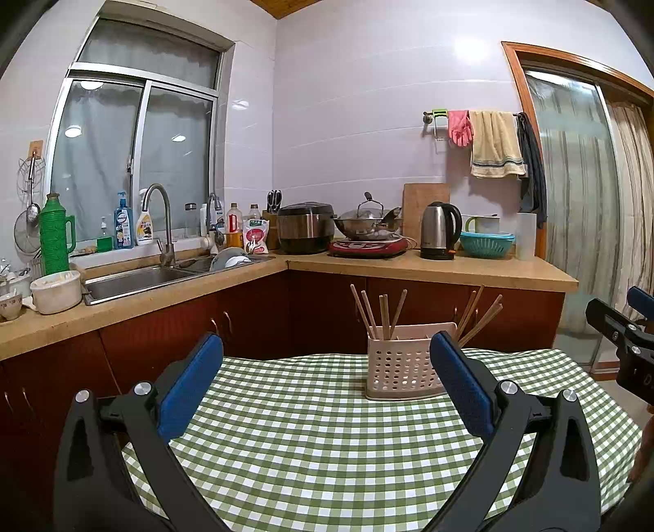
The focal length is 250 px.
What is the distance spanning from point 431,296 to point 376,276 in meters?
0.208

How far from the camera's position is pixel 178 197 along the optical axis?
1332 millimetres

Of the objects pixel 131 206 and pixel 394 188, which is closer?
pixel 131 206

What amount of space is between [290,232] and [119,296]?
2.673 ft

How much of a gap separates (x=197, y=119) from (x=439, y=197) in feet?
5.377

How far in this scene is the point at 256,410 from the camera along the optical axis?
43.1cm

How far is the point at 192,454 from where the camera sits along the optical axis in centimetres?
29.0

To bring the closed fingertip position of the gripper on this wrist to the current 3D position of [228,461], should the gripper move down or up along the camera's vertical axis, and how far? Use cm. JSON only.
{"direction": "down", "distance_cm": 28.4}

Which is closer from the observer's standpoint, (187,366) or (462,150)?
(187,366)

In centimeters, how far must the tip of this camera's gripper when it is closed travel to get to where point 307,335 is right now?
102.3

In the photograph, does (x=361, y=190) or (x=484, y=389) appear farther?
(x=361, y=190)

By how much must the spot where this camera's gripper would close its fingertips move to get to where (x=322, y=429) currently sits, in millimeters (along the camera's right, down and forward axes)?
(-9, 264, 257)

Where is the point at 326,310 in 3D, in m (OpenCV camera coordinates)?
(-0.005, 0.192, 1.030)

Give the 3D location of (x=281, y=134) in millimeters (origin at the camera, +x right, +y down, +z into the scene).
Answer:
(-342, -967, 1690)

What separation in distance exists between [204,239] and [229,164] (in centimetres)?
54.4

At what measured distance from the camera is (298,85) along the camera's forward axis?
60.83 inches

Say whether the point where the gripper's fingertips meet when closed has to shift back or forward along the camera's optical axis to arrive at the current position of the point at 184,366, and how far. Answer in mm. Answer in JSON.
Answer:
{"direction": "back", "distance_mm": 50}

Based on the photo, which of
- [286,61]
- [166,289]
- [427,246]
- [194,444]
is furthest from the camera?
[286,61]

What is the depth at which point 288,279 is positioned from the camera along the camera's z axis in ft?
3.597

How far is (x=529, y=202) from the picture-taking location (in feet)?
3.036

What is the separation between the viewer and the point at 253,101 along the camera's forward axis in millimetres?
1510

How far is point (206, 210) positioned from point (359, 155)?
0.953 m

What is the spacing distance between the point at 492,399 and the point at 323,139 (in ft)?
5.614

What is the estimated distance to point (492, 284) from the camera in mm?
679

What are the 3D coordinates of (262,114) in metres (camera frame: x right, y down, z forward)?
(-0.490, -1.120, 1.609)

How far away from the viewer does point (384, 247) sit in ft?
3.311

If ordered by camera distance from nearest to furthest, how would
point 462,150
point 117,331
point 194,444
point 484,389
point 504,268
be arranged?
1. point 484,389
2. point 194,444
3. point 117,331
4. point 504,268
5. point 462,150
